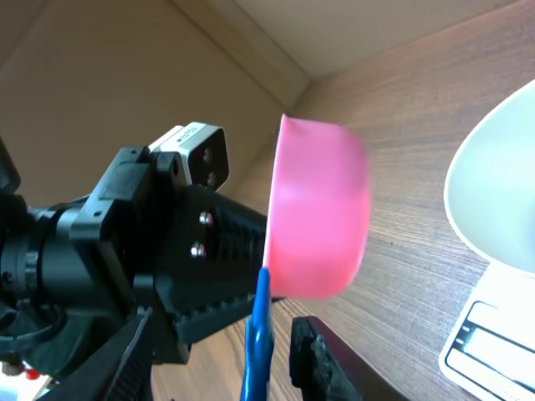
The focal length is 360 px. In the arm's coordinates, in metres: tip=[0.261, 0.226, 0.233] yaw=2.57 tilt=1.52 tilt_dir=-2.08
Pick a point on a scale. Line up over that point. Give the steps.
Scale: pixel (515, 355)
Spot straight below the gripper: (249, 346)
Gap right in the image ≈ 0.029 m
Gap up in the image ≈ 0.090 m (as if seen from straight overhead; perspective puts the point's pixel below the landing spot)
Image right, in the arm's axes = (cos(yaw), sin(yaw)) = (cos(2.57), sin(2.57)) = (-0.841, 0.541)
Image up, in the arm's axes = (-sin(yaw), cos(yaw)) = (-0.541, -0.841)
Move = gap right · image right + gap up · image up = 0.029 · (-0.841, 0.541) + 0.090 · (-0.541, -0.841) = (-0.073, -0.060) m
Goal = tip + move = (0.261, 0.226) + (-0.073, -0.060) = (0.188, 0.166) m
Length of the move = √((-0.073)² + (-0.060)²) = 0.094 m
Already lined up (within 0.02 m)? 0.094 ≥ 0.02, so no
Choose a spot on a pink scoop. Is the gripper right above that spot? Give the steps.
Pink scoop: pixel (319, 201)
Spot straight below the gripper: (249, 346)
Gap right in the image ≈ 0.033 m
Gap up in the image ≈ 0.039 m
Image right, in the arm's axes = (cos(yaw), sin(yaw)) = (cos(2.57), sin(2.57)) = (-0.841, 0.541)
Image up, in the arm's axes = (-sin(yaw), cos(yaw)) = (-0.541, -0.841)
Move = gap right · image right + gap up · image up = 0.033 · (-0.841, 0.541) + 0.039 · (-0.541, -0.841) = (-0.049, -0.015) m
Goal = tip + move = (0.261, 0.226) + (-0.049, -0.015) = (0.212, 0.211) m
Length of the move = √((-0.049)² + (-0.015)²) = 0.051 m
Lined up (within 0.02 m)? 0.051 ≥ 0.02, so no
